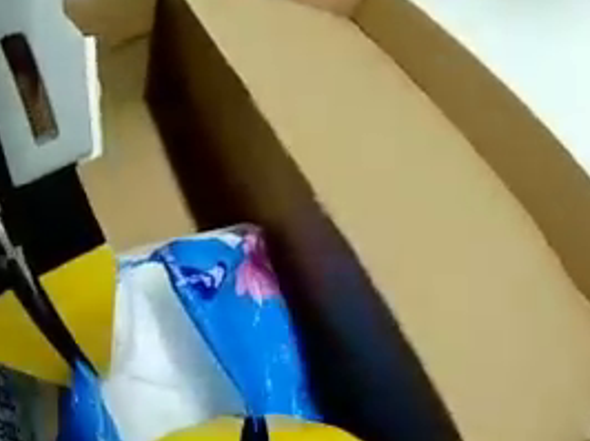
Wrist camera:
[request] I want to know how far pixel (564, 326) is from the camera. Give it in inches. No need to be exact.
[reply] 7 in
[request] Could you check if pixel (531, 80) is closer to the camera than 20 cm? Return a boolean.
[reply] False
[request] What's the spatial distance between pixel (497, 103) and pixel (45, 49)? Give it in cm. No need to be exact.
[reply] 23 cm
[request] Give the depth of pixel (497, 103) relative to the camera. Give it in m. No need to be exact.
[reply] 0.24 m
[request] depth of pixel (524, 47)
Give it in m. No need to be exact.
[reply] 0.35 m
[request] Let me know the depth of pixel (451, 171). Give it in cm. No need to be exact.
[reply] 21 cm
